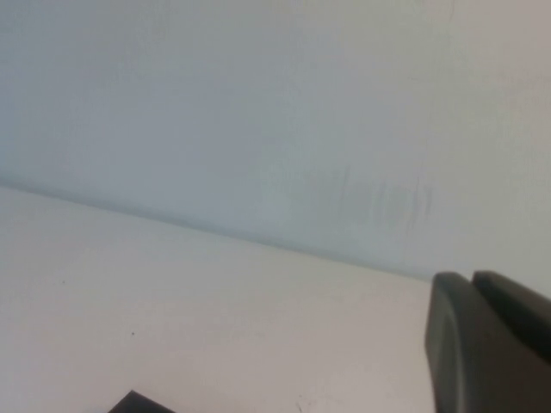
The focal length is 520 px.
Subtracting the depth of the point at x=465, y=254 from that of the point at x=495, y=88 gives -4.1 inches.
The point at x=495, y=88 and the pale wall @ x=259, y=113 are 11.9 inches apart.
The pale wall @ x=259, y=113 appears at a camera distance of 28.9 inches.
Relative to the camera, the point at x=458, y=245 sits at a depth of 28.7 inches.
